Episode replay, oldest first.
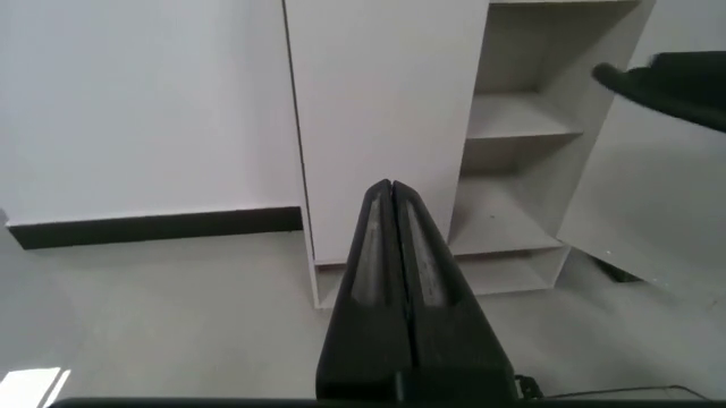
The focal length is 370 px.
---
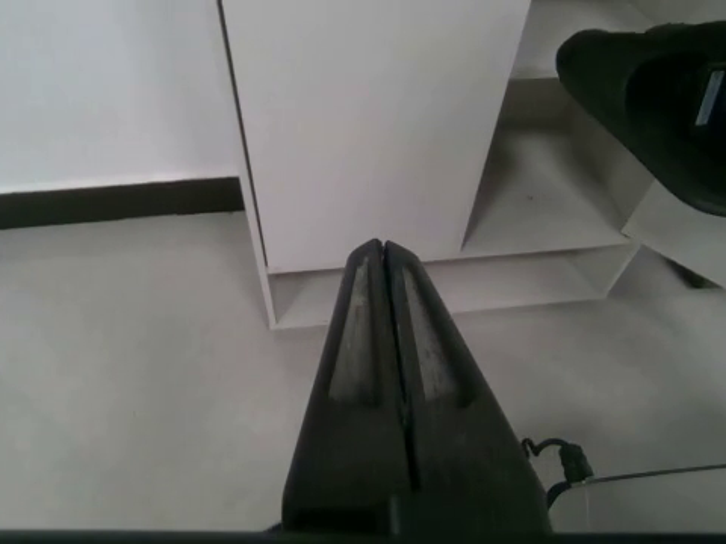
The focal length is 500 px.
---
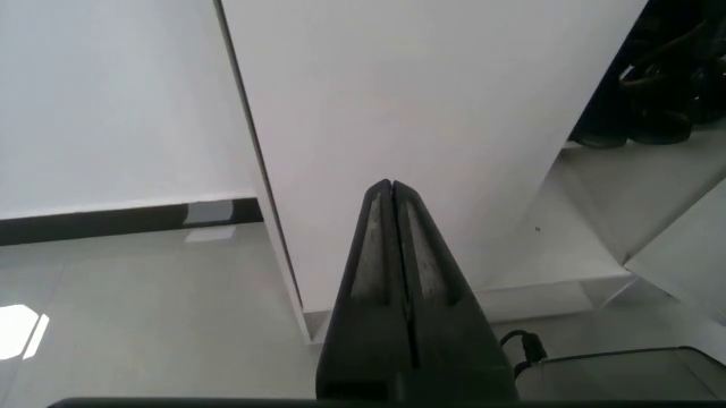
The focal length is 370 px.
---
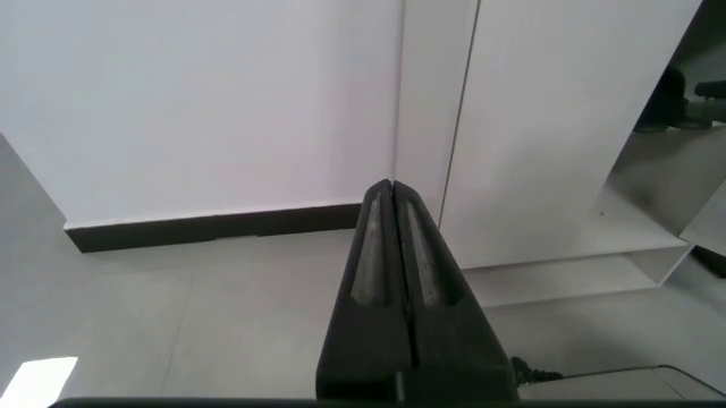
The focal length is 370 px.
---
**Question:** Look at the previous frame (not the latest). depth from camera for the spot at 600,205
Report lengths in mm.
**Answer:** 512

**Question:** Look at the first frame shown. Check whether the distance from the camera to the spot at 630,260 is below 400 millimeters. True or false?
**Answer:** False

